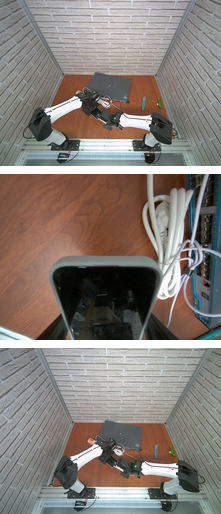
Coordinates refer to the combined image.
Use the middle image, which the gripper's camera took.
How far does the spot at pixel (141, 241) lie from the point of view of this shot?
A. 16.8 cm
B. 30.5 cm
A
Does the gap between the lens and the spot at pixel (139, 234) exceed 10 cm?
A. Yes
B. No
A
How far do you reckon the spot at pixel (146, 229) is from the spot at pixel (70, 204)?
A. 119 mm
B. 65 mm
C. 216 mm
A
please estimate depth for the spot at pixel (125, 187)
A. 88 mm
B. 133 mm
B
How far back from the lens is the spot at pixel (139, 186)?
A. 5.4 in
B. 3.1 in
A
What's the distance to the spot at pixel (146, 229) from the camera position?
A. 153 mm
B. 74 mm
A
